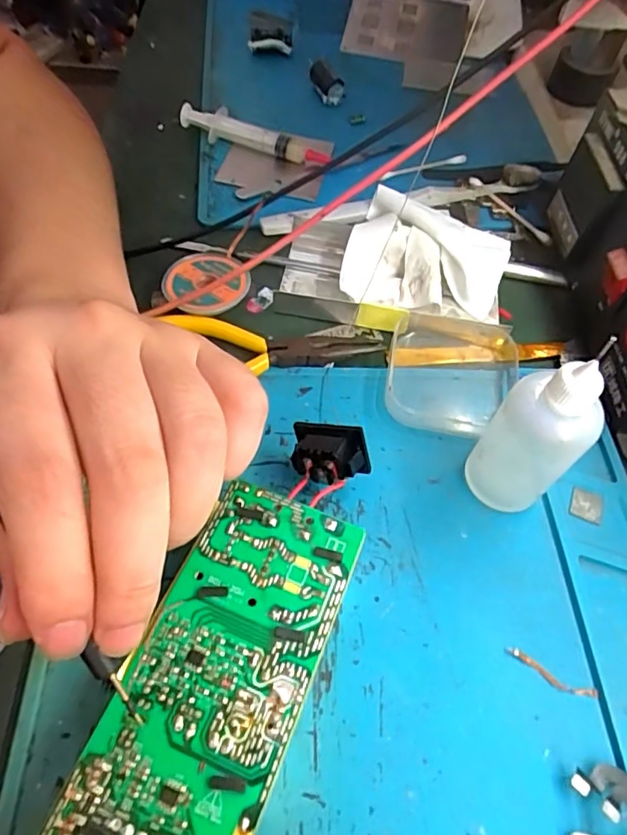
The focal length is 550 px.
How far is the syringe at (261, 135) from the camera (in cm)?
36.8
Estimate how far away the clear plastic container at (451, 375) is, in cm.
27.1
